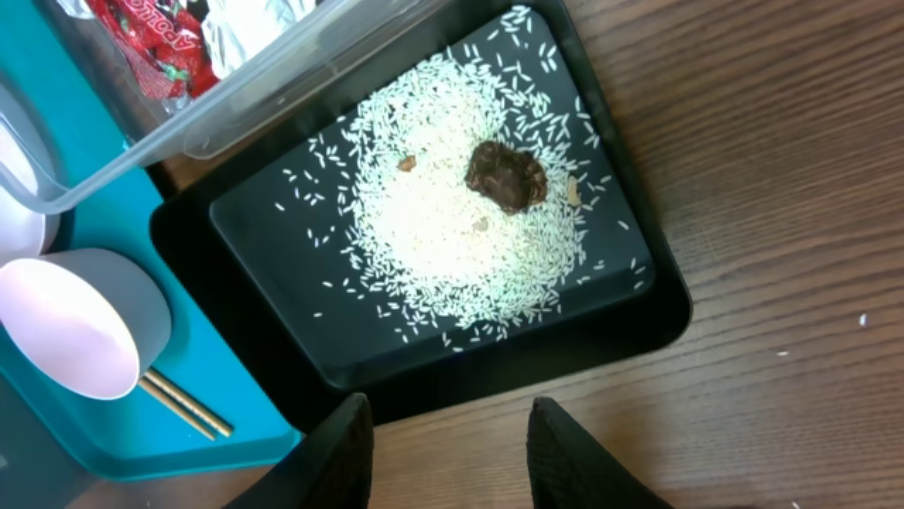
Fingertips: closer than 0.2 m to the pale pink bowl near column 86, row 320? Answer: no
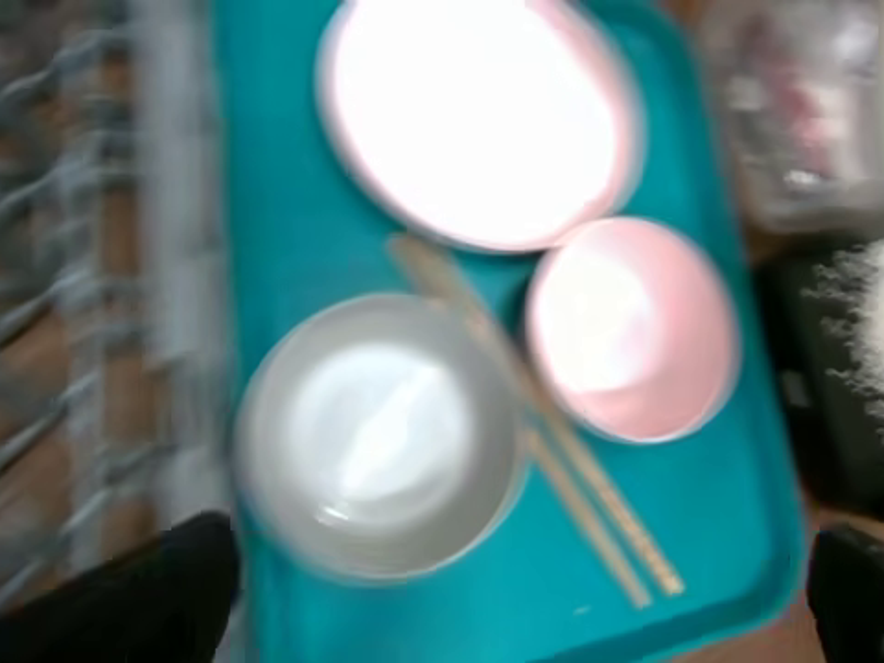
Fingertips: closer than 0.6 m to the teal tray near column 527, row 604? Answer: yes
